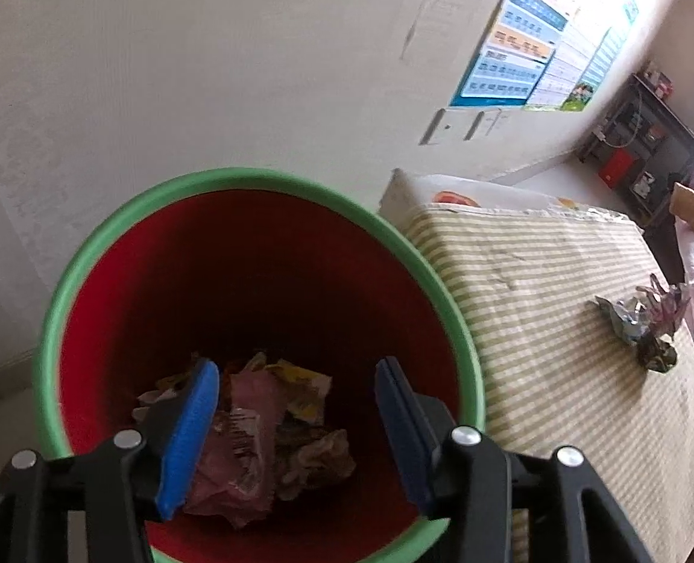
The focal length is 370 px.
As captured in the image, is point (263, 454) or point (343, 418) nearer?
point (263, 454)

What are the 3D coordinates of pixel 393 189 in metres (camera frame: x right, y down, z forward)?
(0.046, -0.089, 0.352)

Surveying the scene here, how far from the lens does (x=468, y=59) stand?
0.55 meters

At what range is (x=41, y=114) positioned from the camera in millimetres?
213

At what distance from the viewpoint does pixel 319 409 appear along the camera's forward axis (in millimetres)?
320

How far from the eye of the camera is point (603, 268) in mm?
392

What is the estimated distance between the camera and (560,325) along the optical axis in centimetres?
30.2

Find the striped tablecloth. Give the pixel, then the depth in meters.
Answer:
[543,317], 0.300 meters

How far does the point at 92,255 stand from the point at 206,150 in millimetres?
259

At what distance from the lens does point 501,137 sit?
931mm

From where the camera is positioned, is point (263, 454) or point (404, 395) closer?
point (404, 395)

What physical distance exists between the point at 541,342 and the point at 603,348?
103 millimetres

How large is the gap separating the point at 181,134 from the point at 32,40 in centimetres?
19.8

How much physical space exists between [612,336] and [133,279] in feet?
1.48

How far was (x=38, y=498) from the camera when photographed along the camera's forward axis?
45mm

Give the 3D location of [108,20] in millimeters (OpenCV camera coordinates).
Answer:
(-181, -211, 194)

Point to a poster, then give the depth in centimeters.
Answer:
(531, 52), 64.6 centimeters

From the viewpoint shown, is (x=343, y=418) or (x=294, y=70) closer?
(x=343, y=418)

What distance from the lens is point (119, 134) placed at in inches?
11.43
